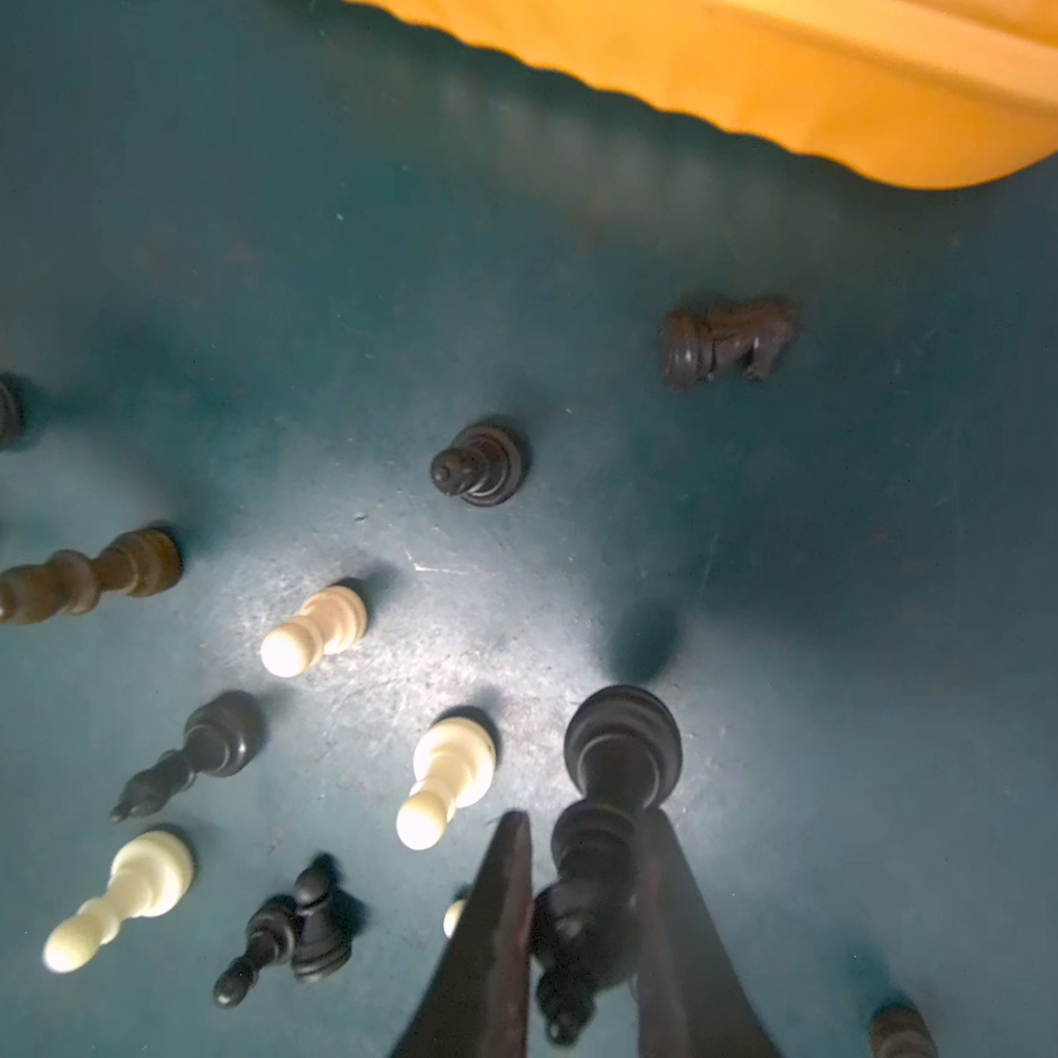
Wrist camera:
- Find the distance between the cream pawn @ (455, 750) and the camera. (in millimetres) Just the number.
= 158
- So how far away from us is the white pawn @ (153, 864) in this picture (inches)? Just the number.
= 6.8
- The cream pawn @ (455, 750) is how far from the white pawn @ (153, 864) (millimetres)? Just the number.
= 96
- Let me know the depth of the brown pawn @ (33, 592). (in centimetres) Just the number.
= 13.5
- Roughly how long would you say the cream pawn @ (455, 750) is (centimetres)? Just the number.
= 3.1
